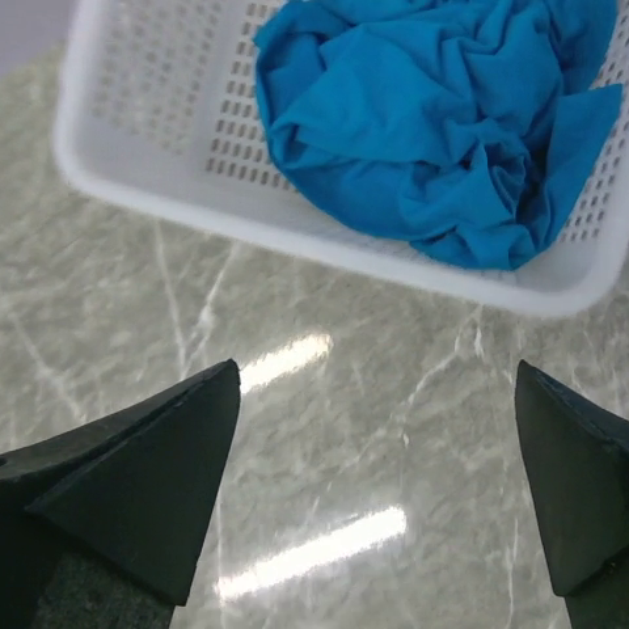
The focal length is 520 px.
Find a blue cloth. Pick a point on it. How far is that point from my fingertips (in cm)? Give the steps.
Where the fingertips would meet: pixel (374, 376), depth: about 14.9 cm
Blue cloth: pixel (442, 125), depth: about 30.9 cm
Ahead = object depth - fingertip depth = 30.9 - 14.9 = 16.0 cm
Right of the fingertips: about 3.5 cm
Down from the fingertips: about -13.1 cm
Total distance = sqrt(ahead^2 + right^2 + down^2) = sqrt(16.0^2 + 3.5^2 + (-13.1)^2) = 21.0 cm
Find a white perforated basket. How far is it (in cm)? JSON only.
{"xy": [160, 134], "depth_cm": 37.1}
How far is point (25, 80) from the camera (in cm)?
43.7
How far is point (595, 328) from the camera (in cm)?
37.6
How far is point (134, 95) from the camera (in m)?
0.345
